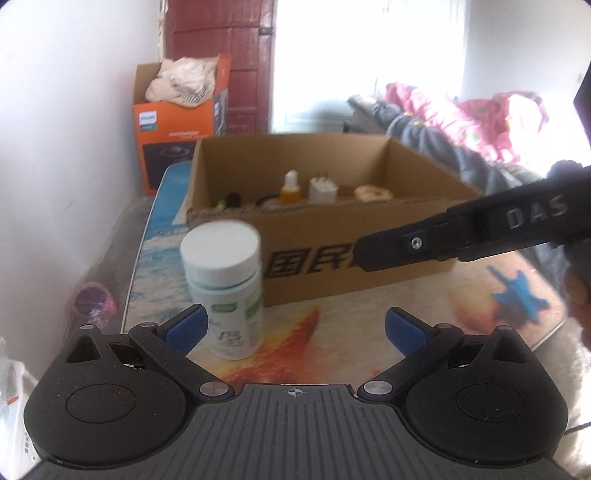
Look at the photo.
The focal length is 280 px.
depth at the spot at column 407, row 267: 28.1 cm.
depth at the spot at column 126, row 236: 103.4 cm.
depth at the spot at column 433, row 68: 172.6 cm.
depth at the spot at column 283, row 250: 21.6 cm.
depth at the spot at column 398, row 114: 87.7 cm.
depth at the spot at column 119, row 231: 105.7 cm.
